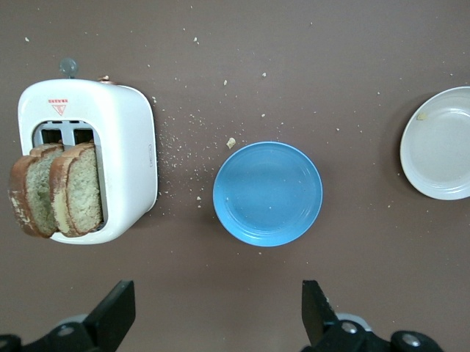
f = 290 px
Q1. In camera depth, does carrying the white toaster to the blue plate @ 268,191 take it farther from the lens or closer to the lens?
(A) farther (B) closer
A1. A

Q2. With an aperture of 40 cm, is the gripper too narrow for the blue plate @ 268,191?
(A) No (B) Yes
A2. A

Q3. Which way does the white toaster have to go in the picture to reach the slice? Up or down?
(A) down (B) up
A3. A

